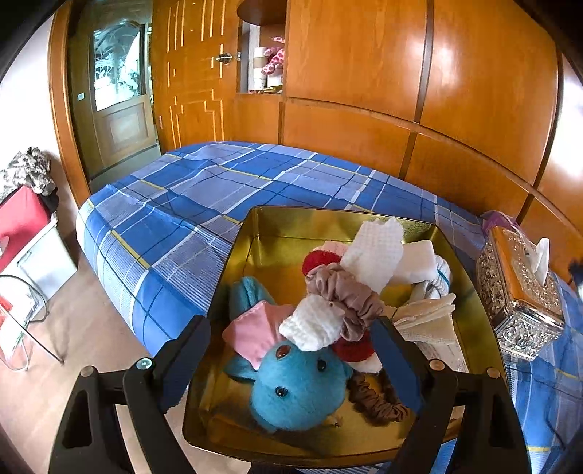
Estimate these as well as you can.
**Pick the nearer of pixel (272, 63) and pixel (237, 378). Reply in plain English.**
Pixel (237, 378) is the nearer one.

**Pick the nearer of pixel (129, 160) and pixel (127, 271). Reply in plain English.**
Pixel (127, 271) is the nearer one.

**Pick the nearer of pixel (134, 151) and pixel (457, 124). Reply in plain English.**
Pixel (457, 124) is the nearer one.

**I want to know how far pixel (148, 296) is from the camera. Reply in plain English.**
Somewhere near 244 millimetres.

